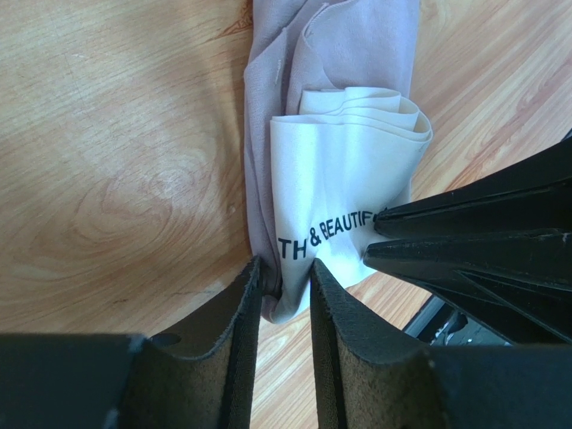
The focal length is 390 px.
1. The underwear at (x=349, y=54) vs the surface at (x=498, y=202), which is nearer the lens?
surface at (x=498, y=202)
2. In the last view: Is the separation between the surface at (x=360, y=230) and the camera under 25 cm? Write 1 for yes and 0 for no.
1
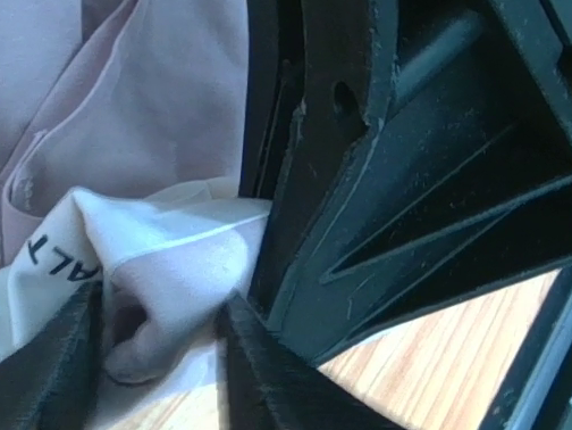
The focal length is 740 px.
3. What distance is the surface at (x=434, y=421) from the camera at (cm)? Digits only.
25.0
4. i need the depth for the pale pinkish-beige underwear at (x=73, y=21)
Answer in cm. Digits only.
16.6
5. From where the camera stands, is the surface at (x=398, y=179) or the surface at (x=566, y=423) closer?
surface at (x=398, y=179)
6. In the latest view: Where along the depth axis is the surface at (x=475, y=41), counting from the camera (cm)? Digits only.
11.0
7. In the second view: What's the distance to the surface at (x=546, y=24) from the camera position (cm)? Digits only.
10.2
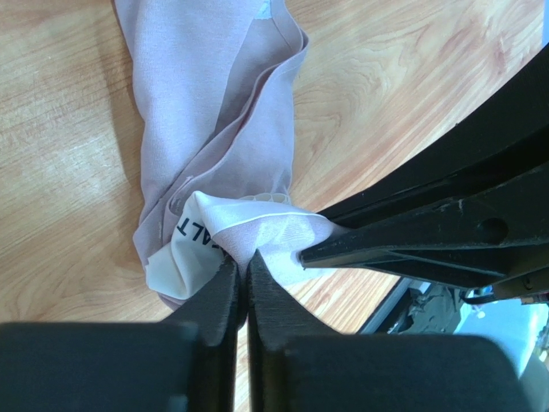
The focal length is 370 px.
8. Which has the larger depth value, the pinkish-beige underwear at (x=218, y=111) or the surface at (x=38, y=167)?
pinkish-beige underwear at (x=218, y=111)
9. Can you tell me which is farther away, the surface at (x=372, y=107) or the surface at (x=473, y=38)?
surface at (x=473, y=38)
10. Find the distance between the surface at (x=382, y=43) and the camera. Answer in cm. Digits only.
25.5
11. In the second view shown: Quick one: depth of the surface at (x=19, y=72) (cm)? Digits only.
15.8
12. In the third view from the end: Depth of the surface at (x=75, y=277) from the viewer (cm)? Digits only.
11.3
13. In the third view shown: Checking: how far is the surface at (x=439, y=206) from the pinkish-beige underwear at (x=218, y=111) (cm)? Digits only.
9.8
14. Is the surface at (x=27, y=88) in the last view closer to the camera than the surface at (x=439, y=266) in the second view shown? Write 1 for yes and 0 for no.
1
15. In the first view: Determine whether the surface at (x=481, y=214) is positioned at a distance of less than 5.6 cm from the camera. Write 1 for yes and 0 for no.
0
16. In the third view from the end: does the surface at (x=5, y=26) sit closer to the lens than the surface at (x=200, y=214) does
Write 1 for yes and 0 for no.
1
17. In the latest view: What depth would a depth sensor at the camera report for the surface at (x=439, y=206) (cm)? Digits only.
13.2
